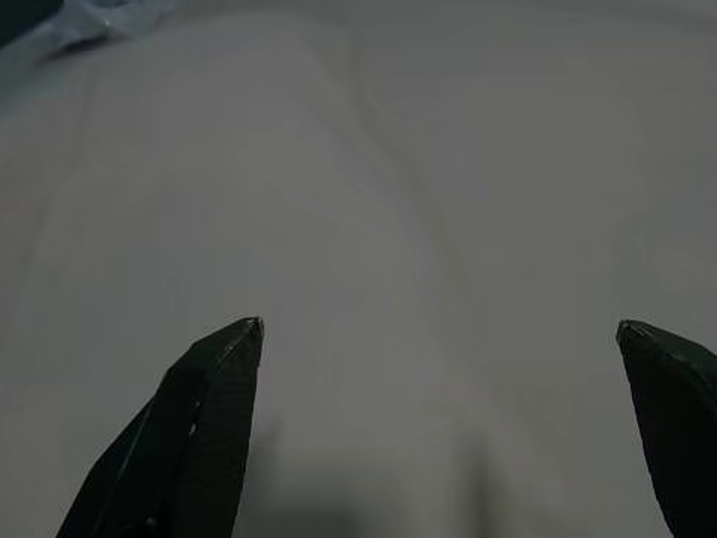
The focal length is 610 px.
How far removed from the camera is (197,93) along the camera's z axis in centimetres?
42.9

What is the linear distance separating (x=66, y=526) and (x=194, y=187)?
0.984 feet

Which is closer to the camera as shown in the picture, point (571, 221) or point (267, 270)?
point (267, 270)

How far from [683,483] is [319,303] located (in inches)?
8.55

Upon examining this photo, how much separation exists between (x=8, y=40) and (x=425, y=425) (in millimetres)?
901

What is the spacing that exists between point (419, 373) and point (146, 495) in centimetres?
20.3

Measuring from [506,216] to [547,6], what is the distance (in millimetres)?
494

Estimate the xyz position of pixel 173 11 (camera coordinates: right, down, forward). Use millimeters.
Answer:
(-262, -367, 870)

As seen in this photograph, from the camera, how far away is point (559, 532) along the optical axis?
0.774ft

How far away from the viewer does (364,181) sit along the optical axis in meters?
0.369

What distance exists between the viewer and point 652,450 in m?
0.097

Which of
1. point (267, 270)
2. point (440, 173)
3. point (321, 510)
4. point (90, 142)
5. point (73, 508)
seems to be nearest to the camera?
point (73, 508)

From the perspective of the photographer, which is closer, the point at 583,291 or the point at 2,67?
the point at 583,291

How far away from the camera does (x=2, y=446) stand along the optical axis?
0.796 ft

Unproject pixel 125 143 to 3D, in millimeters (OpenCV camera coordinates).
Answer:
(-145, -79, 387)

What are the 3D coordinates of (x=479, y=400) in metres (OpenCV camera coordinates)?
(0.052, 0.056, 0.261)

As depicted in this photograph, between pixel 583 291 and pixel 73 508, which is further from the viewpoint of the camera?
pixel 583 291

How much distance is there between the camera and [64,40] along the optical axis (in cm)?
82.1

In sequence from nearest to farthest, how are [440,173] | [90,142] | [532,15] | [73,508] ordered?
[73,508]
[90,142]
[440,173]
[532,15]

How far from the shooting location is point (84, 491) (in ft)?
0.241

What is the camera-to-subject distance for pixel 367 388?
0.260m

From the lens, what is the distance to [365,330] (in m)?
0.282

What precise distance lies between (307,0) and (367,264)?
2.125ft
